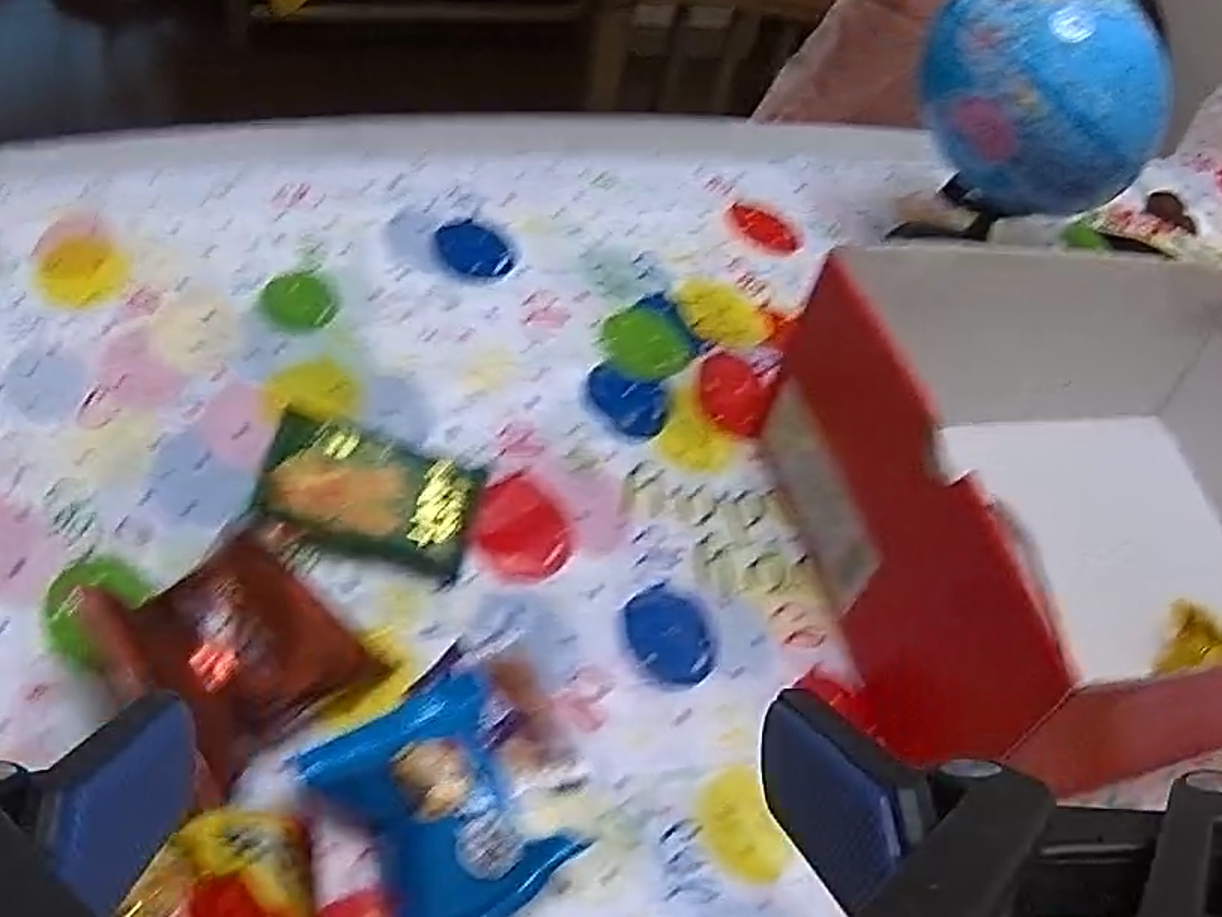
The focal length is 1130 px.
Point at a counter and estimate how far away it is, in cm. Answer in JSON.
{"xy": [190, 221], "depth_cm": 55.8}
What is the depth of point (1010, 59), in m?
0.480
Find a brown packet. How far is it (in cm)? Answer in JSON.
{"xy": [230, 648], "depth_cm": 33.9}
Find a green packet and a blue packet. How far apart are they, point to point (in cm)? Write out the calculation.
Green packet: at (369, 490), depth ~ 42.8 cm
Blue packet: at (438, 815), depth ~ 32.4 cm
Offset across the image ~ 9.7 cm
Depth offset = 42.8 - 32.4 = 10.4 cm
Total distance = sqrt(offset across the image**2 + depth offset**2) = sqrt(9.7**2 + 10.4**2) = 14.2 cm
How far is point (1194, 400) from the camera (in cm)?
54.3
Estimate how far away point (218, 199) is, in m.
0.572
